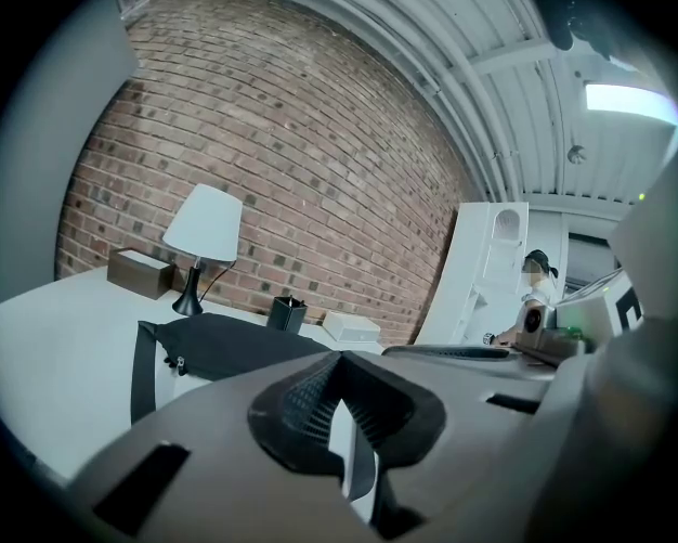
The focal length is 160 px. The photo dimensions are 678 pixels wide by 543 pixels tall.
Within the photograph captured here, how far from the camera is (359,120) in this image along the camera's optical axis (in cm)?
65.8

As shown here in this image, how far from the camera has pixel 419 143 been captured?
89.0 cm

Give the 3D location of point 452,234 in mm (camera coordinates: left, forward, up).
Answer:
(-1001, 1267, 327)

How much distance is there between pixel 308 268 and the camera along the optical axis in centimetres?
69.7

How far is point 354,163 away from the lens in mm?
700

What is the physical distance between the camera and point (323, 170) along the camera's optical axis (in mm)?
637

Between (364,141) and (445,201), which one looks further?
(445,201)

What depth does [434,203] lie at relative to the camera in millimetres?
1060

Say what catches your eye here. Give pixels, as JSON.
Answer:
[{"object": "backpack", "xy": [226, 344]}]

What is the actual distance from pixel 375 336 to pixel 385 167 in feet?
2.911

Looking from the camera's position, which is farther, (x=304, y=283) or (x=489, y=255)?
(x=489, y=255)

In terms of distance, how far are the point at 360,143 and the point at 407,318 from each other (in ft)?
3.812

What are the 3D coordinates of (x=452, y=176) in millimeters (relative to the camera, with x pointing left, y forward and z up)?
(-989, 1147, 833)

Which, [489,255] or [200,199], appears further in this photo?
[489,255]

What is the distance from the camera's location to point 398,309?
106.5cm

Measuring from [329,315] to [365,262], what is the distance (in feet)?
1.072

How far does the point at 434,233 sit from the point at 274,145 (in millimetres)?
1161

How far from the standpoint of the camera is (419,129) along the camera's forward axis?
0.872m
